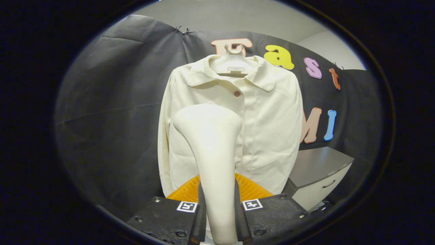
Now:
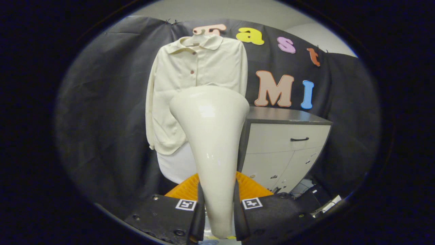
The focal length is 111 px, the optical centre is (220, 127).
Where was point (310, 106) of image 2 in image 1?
[331, 136]
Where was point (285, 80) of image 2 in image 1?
[314, 114]
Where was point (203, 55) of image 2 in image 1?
[252, 99]
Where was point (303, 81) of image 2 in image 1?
[328, 112]
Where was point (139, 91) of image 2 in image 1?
[145, 133]
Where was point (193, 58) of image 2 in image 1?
[237, 104]
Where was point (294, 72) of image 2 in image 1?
[321, 102]
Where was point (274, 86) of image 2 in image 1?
[304, 122]
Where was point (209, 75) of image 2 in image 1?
[263, 138]
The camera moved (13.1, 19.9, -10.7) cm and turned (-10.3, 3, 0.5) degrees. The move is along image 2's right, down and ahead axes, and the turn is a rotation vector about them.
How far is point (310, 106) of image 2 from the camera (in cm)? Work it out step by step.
In image 1: (331, 136)
Lens distortion: too large to triangulate
Depth by eye ≈ 78.2 cm
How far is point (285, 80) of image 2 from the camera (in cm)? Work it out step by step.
In image 1: (314, 114)
Lens distortion: too large to triangulate
Depth by eye ≈ 70.0 cm
